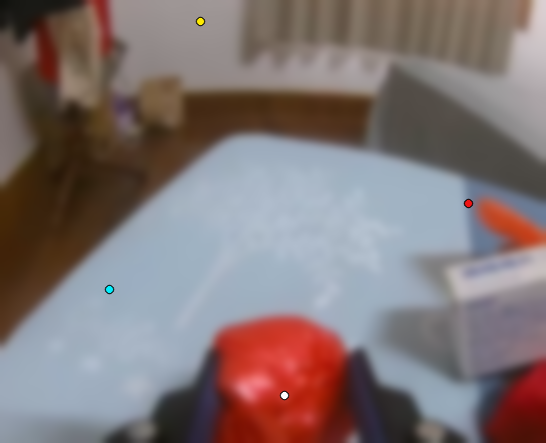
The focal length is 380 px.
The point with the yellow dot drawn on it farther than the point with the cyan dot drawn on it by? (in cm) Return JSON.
{"answer_cm": 150.7}

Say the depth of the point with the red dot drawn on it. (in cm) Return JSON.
{"answer_cm": 34.5}

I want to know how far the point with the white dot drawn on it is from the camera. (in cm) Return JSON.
{"answer_cm": 10.2}

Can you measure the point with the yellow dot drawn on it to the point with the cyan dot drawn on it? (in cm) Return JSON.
{"answer_cm": 186.8}

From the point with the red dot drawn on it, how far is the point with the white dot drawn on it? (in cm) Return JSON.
{"answer_cm": 31.6}

